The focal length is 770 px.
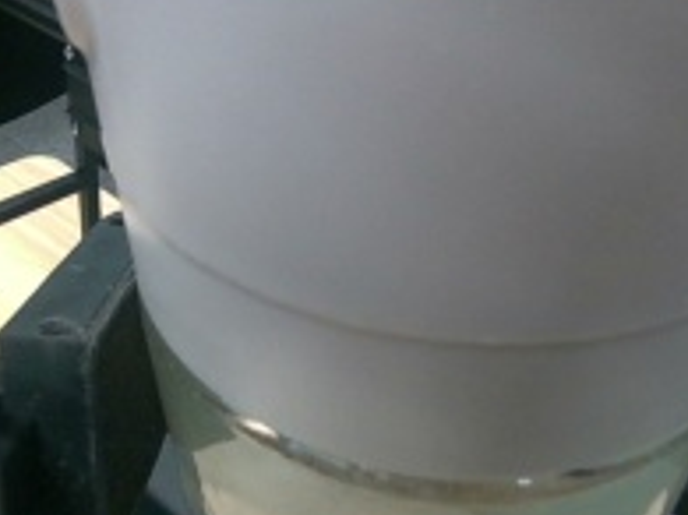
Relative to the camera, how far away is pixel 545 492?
0.069 m

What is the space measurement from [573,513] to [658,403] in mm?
14

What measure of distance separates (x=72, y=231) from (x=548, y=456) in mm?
608

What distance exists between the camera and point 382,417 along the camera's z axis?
62 millimetres

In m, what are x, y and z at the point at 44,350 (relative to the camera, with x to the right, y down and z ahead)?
(-0.027, 0.008, 0.071)

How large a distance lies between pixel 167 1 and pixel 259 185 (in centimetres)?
1.3

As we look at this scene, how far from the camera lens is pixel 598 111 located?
1.71 inches

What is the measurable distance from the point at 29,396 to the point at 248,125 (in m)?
0.039

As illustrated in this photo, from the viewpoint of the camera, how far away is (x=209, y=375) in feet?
0.225

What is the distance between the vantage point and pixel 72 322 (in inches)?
2.88

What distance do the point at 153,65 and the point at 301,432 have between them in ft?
0.109

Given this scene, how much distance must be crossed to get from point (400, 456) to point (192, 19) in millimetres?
39

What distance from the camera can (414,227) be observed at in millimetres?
49

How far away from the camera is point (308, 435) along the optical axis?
66mm

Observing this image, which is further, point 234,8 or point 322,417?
point 322,417

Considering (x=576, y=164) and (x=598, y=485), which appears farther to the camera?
(x=598, y=485)

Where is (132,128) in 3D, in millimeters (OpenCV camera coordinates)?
(-16, -10, 57)

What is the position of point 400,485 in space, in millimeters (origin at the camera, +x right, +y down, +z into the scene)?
(5, 19, 67)

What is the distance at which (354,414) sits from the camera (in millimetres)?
63

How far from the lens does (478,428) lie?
0.062 metres

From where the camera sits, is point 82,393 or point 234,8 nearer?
point 234,8
